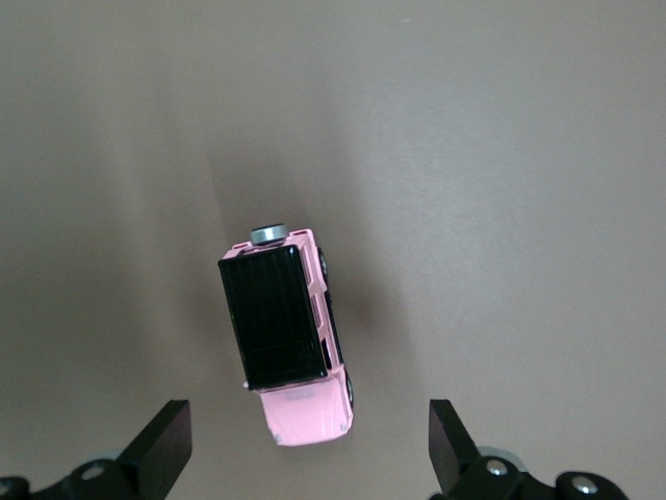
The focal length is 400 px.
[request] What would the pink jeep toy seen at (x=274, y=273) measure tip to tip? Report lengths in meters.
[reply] 0.127 meters.
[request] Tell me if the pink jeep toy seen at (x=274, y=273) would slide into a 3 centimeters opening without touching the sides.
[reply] No.
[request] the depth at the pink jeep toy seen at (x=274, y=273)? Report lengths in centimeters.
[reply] 20.6 centimeters.
